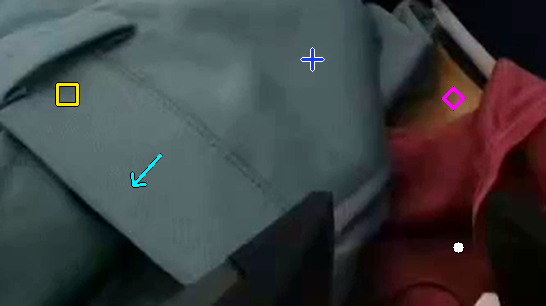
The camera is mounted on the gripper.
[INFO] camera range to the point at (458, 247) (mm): 209
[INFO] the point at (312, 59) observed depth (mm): 187
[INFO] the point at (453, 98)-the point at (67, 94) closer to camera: point at (67, 94)
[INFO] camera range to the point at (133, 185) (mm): 156
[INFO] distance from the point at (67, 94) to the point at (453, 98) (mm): 213
